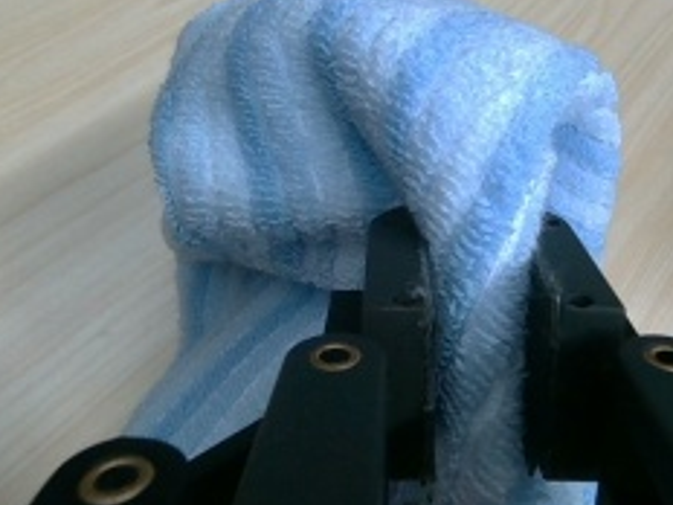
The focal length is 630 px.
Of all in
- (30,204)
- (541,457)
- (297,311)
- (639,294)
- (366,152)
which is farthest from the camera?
(639,294)

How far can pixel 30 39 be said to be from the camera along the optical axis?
302 mm

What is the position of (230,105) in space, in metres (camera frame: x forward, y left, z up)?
(0.118, 0.019, 0.027)

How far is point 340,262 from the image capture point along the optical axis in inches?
4.54

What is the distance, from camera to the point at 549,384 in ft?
0.254

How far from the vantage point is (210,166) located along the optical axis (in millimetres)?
117

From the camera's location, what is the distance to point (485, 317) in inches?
3.35

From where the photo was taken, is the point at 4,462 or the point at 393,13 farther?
the point at 4,462

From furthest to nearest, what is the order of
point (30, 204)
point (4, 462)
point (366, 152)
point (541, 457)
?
point (30, 204) > point (4, 462) > point (366, 152) > point (541, 457)

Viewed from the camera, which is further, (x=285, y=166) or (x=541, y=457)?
(x=285, y=166)

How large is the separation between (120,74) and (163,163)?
0.206m

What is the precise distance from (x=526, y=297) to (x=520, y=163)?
0.062 ft

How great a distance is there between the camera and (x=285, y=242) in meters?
0.116

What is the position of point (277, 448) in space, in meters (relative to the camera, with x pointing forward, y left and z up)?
(0.059, 0.005, -0.018)

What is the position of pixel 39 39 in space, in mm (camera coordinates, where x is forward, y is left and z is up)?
(302, 137, 99)

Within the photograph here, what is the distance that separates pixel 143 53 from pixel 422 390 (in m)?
0.278

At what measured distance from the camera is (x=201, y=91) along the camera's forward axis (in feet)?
0.401

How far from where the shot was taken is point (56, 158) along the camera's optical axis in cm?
28.3

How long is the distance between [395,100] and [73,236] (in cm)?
21.6

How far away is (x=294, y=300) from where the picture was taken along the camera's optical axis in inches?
5.30

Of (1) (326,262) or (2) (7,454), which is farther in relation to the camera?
(2) (7,454)

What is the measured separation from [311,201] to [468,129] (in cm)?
3.2

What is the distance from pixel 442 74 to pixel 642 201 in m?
0.296
